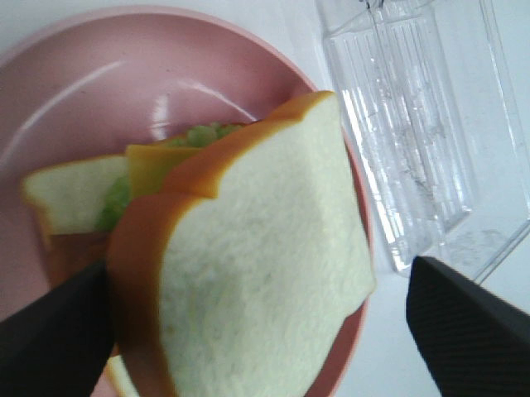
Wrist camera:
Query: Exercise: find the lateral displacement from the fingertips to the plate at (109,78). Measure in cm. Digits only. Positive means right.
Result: -6.6
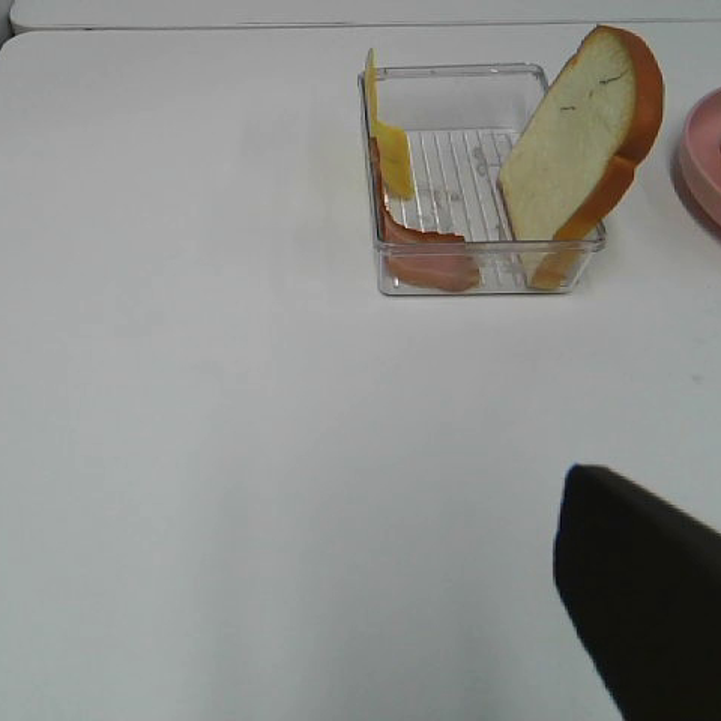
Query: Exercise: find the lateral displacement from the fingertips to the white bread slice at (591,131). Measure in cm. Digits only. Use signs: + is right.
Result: +18.6
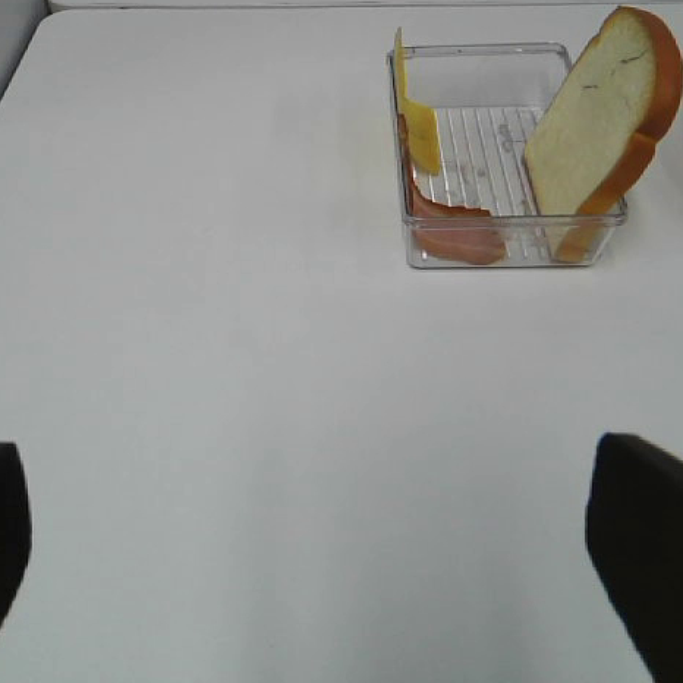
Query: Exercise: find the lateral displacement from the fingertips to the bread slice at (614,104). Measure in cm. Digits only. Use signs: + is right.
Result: +18.3
